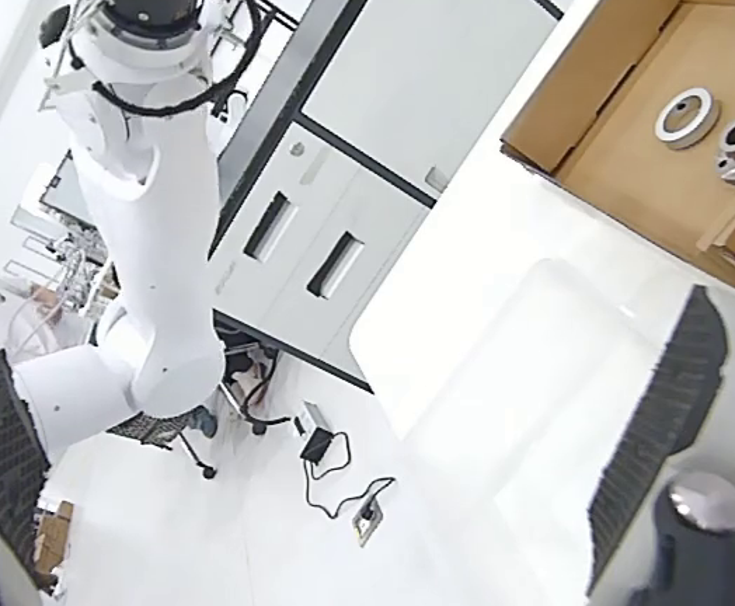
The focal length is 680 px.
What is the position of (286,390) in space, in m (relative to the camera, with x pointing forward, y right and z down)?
(3.046, -0.408, 0.412)

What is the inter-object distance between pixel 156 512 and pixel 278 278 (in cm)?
310.2

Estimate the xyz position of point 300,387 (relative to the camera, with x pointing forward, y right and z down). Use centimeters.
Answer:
(294.0, -33.3, 38.5)

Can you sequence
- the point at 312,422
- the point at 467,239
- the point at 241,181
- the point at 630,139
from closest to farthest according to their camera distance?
the point at 630,139
the point at 467,239
the point at 241,181
the point at 312,422

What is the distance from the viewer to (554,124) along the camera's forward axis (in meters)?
0.669

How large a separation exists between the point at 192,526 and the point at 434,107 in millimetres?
2789

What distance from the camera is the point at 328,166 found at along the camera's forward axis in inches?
40.02

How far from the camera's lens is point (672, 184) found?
54.1 centimetres

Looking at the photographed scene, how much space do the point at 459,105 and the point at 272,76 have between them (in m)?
0.323

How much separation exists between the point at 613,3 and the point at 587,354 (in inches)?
13.69

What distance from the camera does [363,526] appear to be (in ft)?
6.639

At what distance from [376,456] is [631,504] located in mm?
2114

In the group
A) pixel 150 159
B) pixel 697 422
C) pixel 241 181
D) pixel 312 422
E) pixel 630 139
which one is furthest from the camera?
pixel 312 422

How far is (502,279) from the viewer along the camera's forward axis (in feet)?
2.229

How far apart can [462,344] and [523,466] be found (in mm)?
177

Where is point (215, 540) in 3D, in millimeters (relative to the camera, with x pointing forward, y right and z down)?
(2951, -714, 1070)

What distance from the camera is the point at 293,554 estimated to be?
91.11 inches

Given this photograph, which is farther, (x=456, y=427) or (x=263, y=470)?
(x=263, y=470)

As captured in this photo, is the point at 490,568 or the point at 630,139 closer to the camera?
the point at 490,568

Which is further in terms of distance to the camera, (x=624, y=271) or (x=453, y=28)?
(x=453, y=28)

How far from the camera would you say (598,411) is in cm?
49.7

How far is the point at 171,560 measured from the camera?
322.8 cm

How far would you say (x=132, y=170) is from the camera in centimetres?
45.5
